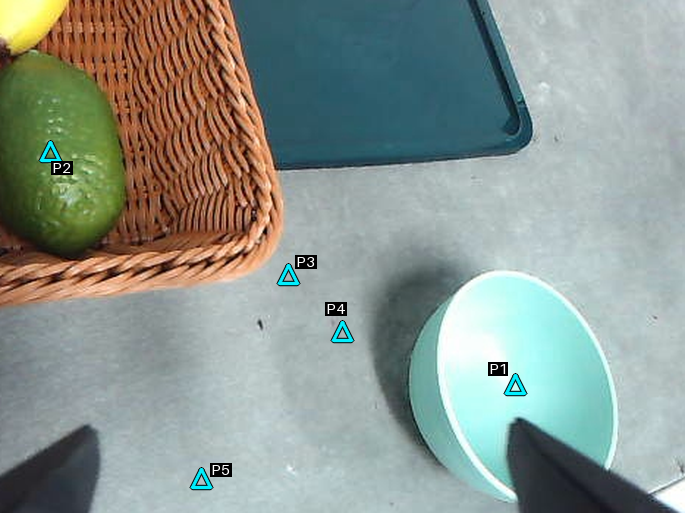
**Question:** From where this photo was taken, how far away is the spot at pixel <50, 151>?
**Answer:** 24.7 cm.

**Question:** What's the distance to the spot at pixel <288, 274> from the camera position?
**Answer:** 35.5 cm.

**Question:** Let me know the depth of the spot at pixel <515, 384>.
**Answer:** 41.4 cm.

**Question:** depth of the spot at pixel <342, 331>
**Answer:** 36.1 cm.

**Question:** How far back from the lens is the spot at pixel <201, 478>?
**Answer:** 29.4 cm.

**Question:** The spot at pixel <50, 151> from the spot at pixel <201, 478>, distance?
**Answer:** 15.4 cm.

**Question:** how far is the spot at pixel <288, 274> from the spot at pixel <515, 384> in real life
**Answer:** 16.3 cm.

